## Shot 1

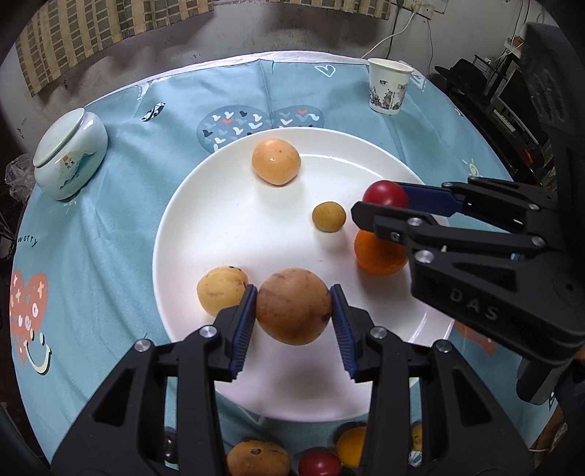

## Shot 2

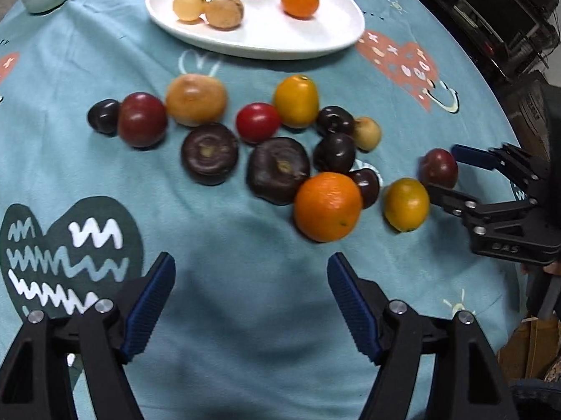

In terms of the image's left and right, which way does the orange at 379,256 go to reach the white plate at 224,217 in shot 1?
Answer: left
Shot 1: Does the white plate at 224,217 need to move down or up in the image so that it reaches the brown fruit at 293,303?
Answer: down
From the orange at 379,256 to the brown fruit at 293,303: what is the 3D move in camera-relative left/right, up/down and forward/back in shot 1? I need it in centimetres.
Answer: left by 6.2 cm, down by 1.5 cm, back by 5.4 cm
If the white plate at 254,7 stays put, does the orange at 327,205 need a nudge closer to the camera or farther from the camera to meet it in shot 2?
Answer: farther
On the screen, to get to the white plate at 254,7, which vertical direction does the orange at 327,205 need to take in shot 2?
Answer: up
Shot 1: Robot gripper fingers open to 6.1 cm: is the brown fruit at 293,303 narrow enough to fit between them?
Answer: yes
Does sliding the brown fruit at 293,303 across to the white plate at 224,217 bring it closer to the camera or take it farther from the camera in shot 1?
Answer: farther
